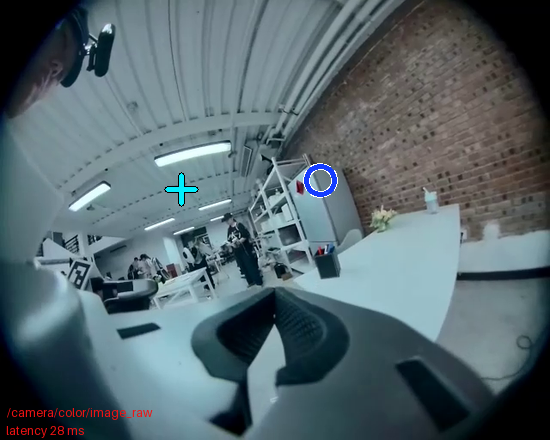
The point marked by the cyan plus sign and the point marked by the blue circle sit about 3.6 meters from each other.
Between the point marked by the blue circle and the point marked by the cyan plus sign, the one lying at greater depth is the point marked by the cyan plus sign.
